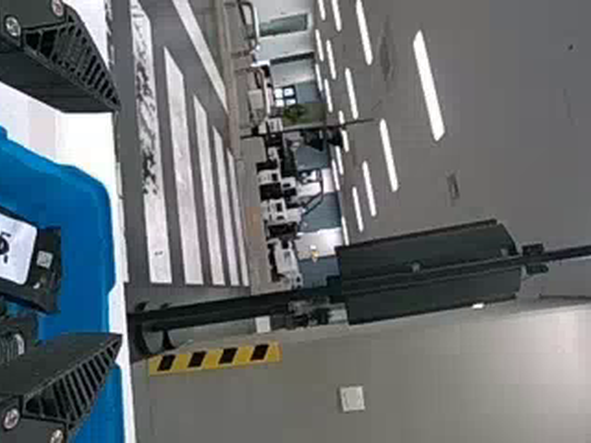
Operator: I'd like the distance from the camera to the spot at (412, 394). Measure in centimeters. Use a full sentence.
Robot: From the viewpoint of this photo, the spot at (412, 394) is 226.2 cm away.
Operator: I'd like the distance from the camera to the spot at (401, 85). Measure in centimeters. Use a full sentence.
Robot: From the viewpoint of this photo, the spot at (401, 85) is 564.4 cm away.
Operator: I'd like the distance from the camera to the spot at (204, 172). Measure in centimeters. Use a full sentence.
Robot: From the viewpoint of this photo, the spot at (204, 172) is 455.2 cm away.
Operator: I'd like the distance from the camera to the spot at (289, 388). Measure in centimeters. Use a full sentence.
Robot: From the viewpoint of this photo, the spot at (289, 388) is 229.6 cm away.
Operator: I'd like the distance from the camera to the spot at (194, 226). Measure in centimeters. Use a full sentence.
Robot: From the viewpoint of this photo, the spot at (194, 226) is 382.7 cm away.
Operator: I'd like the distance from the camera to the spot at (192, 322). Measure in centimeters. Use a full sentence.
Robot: From the viewpoint of this photo, the spot at (192, 322) is 239.7 cm away.
